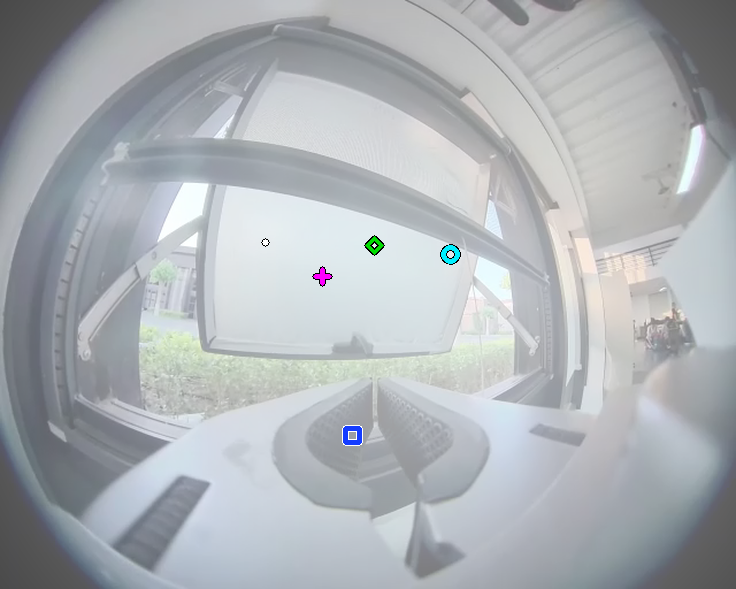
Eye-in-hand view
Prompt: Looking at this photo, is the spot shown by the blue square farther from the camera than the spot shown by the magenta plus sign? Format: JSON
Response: {"result": false}

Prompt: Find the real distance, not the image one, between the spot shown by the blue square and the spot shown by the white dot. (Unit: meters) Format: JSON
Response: {"result_m": 0.422}

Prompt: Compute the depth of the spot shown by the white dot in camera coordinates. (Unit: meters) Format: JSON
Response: {"result_m": 0.362}

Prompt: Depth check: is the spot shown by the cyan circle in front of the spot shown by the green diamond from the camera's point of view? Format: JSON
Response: {"result": false}

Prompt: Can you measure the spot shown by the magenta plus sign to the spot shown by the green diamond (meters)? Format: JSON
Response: {"result_m": 0.163}

